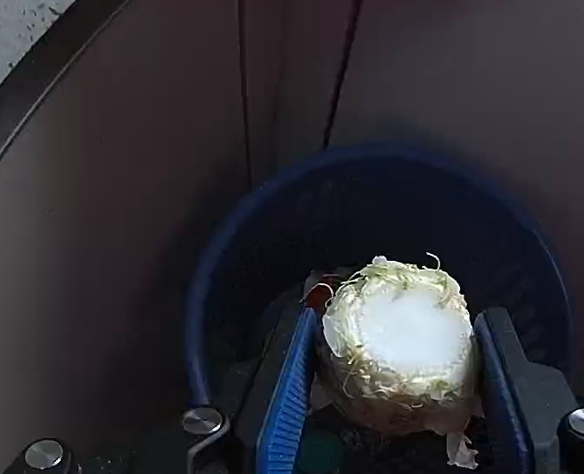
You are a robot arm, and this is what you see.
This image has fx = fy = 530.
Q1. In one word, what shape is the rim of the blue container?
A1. Round

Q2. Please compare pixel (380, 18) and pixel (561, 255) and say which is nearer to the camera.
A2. Pixel (380, 18).

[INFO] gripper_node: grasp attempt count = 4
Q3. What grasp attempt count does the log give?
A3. 4 attempts

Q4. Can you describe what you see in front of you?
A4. My two gripper jaws, with blue ridged pads, are on either side of a pale, rough-edged object with a bright white cut face, which looks like the end of a vegetable. Below it is a dark blue round container with some other things inside. A dark, plain surface with a couple of seams rises behind it.

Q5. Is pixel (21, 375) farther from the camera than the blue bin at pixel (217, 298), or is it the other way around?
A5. The blue bin at pixel (217, 298).

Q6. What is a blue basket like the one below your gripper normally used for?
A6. Holding or collecting items

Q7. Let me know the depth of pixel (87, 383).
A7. 0.300 metres.

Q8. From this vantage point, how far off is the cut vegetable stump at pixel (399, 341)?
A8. 0.109 metres.

